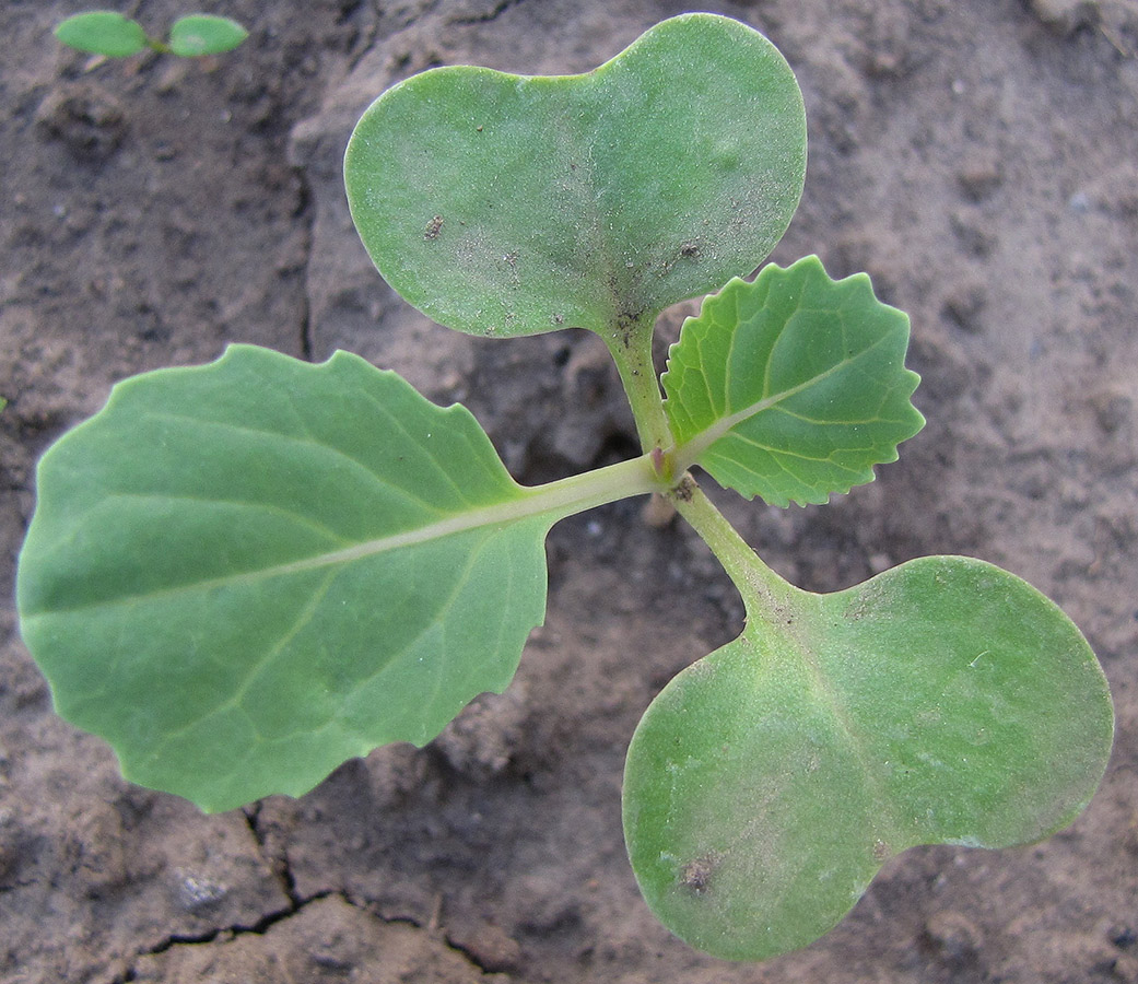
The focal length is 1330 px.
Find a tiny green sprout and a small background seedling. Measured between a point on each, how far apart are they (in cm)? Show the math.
Tiny green sprout: at (432, 555), depth ≈ 5.3 cm
Small background seedling: at (137, 39), depth ≈ 7.2 cm
Offset across the image ≈ 3.2 cm
Depth offset = 7.2 − 5.3 = 1.9 cm
Straight-line distance = √(offset across the image² + depth offset²) = √(3.2² + 1.9²) = 3.7 cm
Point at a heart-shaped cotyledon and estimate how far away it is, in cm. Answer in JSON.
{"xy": [857, 751], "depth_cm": 5.4}
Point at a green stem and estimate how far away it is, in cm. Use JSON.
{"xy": [734, 555], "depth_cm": 5.7}
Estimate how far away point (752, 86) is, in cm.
5.5
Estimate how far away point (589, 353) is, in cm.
6.7
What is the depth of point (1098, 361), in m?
0.069
